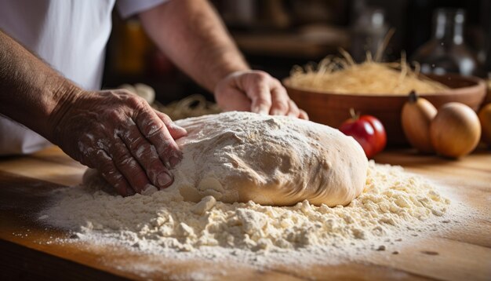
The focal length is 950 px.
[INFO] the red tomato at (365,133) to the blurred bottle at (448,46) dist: 1.6 ft
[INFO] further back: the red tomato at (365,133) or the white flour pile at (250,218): the red tomato
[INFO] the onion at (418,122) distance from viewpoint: 4.9 ft
